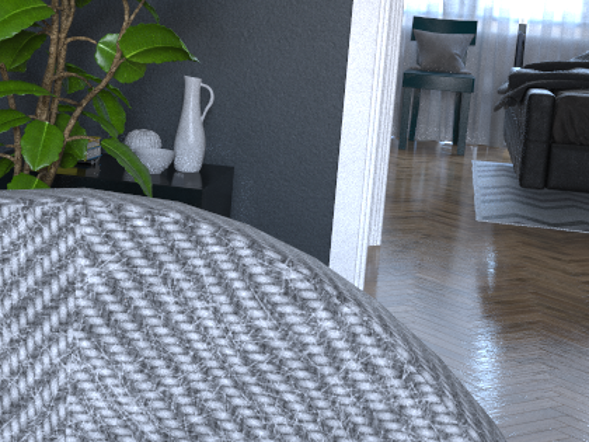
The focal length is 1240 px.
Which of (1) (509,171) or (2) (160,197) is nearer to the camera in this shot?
(2) (160,197)

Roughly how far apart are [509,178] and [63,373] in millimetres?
6250

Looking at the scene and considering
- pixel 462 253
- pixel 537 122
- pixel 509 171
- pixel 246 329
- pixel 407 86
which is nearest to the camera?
pixel 246 329

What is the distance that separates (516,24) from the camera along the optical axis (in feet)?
26.3

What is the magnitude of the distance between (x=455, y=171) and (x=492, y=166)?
432 mm

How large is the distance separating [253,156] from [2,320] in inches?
124

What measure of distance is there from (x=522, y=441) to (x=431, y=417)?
224cm

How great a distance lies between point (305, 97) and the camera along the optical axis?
3.67m

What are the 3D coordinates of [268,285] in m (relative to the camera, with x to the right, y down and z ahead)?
(-0.01, 0.03, 0.59)

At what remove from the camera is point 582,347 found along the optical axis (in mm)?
3529

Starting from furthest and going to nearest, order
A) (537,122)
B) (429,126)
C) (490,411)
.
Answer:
(429,126), (537,122), (490,411)

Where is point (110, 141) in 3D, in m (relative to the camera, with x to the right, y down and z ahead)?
(-0.39, -0.17, 2.63)

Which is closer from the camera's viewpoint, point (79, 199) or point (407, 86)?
point (79, 199)

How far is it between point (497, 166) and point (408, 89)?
2.48 ft

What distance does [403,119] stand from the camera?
7576mm

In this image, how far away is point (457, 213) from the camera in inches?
216

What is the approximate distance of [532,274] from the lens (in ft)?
14.5

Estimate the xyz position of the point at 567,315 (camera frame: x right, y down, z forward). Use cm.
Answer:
(82, 28, 388)

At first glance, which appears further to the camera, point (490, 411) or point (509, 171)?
point (509, 171)

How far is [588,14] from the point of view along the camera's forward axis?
7.88 metres

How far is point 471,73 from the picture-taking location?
7.77 meters

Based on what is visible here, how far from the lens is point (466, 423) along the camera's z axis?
1.83 feet

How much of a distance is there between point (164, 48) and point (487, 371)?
1.26 metres
